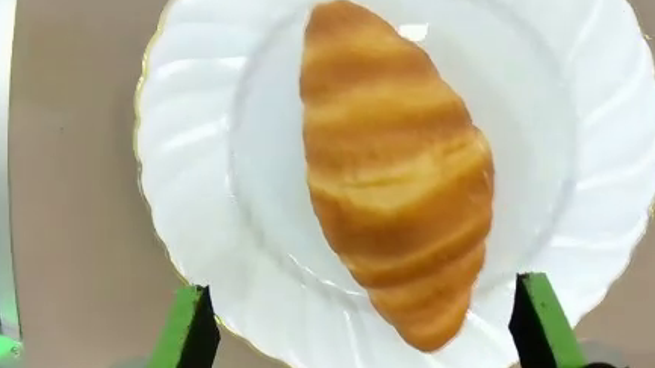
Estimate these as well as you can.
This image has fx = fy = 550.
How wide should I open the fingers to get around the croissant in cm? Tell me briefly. About 7 centimetres across.
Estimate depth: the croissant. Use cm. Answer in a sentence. I'd say 18 centimetres.
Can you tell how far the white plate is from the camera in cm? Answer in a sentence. The white plate sits about 20 centimetres away.
